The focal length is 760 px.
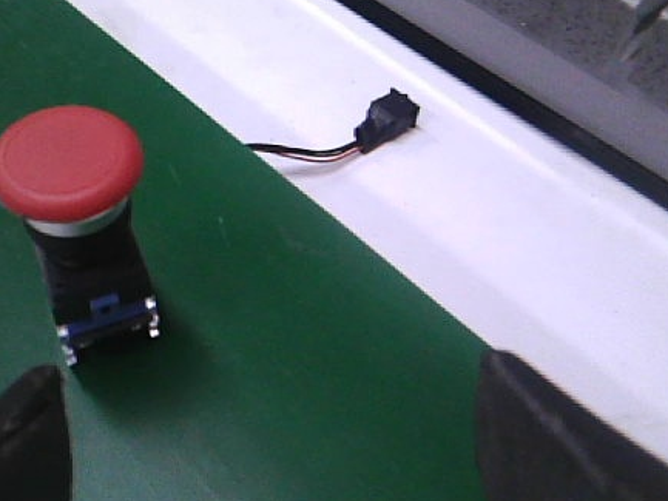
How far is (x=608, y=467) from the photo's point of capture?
0.08 meters

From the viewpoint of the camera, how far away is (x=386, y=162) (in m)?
0.39

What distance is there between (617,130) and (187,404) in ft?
0.91

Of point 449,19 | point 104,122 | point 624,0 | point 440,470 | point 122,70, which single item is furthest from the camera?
point 449,19

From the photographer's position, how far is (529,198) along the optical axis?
0.39m

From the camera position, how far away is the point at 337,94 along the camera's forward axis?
42.1 cm

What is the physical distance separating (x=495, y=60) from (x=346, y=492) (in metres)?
0.29

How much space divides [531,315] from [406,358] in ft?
0.40

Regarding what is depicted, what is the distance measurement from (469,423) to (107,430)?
10.5 cm

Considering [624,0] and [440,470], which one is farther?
[624,0]

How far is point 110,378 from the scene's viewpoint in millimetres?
224

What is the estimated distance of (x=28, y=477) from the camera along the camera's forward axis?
0.305ft

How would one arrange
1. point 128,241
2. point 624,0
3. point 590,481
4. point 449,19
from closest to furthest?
1. point 590,481
2. point 128,241
3. point 624,0
4. point 449,19

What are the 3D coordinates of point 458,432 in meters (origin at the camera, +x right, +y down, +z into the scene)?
(0.036, 0.053, 0.230)

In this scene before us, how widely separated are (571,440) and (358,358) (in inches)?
5.99

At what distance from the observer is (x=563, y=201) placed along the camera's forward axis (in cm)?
39.3

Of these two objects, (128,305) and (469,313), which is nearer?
(128,305)

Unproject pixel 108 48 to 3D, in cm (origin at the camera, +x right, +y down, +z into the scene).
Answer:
(-9.6, -8.7, 31.5)

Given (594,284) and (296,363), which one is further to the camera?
(594,284)

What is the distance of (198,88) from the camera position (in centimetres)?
41.0

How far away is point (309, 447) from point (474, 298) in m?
0.15

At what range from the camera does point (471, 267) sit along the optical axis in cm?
35.9

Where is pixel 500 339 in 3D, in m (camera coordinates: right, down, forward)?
(0.071, 0.038, 0.337)
